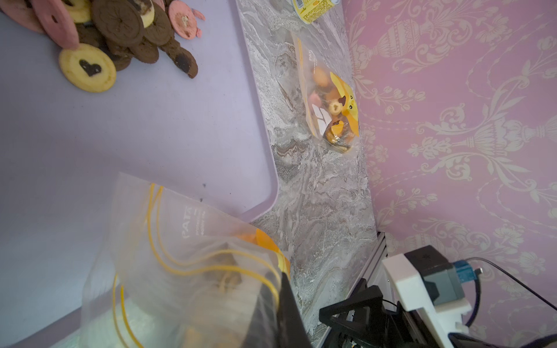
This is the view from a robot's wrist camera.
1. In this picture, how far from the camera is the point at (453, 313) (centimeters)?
15.1 cm
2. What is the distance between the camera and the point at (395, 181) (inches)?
23.5 in
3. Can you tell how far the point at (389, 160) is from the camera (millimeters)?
596 mm
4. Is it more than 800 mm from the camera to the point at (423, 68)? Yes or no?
no
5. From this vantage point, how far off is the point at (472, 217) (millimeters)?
498 mm
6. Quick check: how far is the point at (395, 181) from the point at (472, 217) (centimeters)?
18.8 cm
